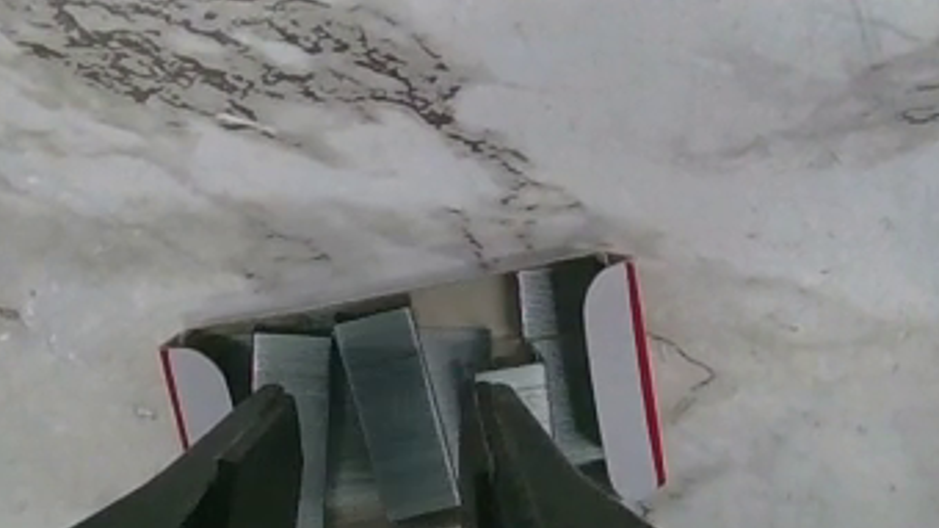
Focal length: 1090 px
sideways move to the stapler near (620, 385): Right by 37 mm
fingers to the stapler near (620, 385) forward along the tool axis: 14 mm
